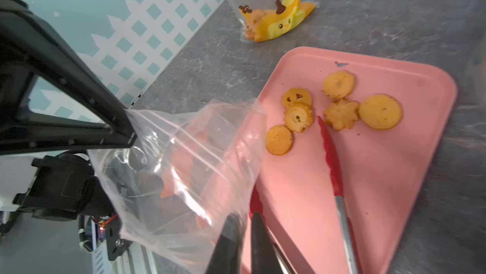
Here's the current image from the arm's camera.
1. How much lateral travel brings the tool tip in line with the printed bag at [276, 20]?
5.2 cm right.
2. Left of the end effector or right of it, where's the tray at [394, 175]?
Right.
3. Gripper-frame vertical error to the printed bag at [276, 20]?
7.5 cm up.
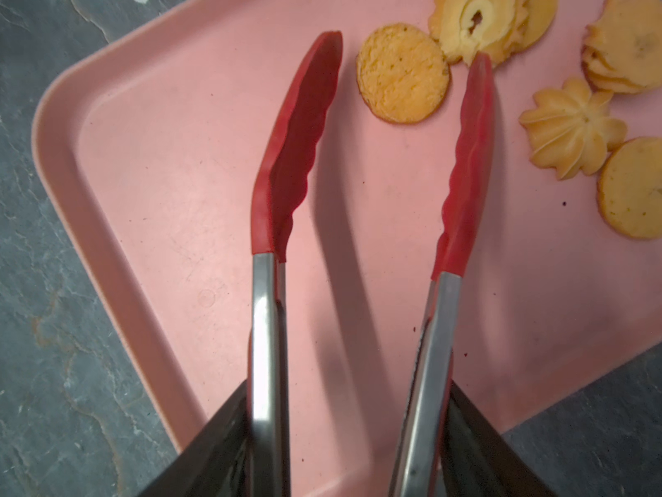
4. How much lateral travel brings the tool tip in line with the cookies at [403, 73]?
2.4 cm right.
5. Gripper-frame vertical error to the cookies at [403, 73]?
9.5 cm up.
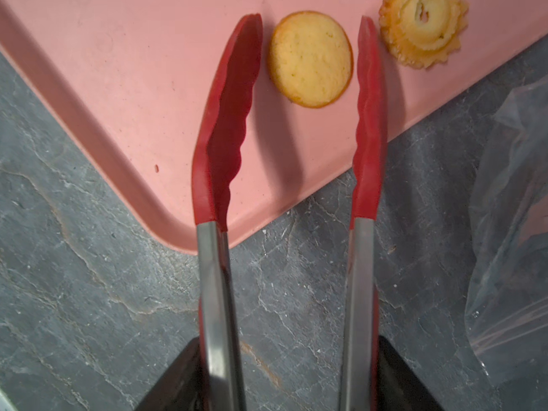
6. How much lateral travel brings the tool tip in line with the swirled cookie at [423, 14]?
6.4 cm right.
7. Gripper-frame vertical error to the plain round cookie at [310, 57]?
8.3 cm up.
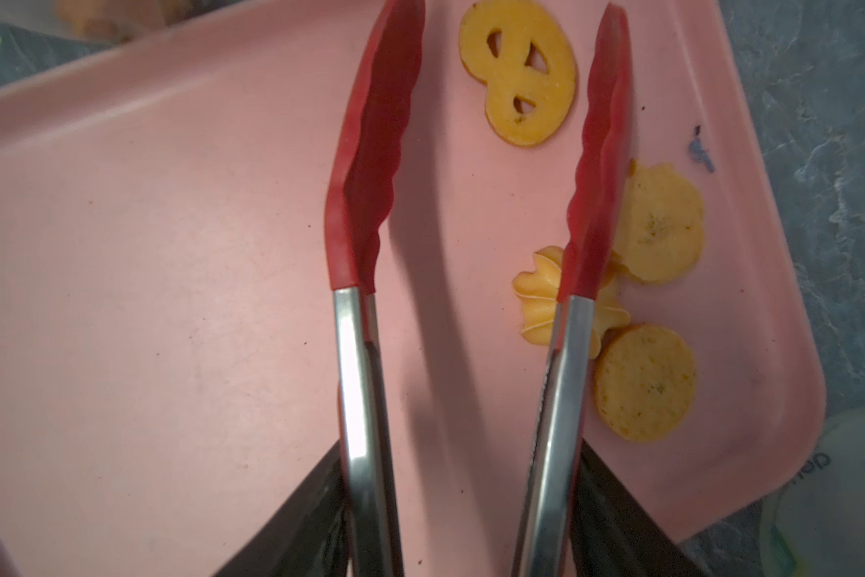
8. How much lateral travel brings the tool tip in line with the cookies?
1.9 cm right.
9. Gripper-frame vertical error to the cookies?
9.4 cm up.
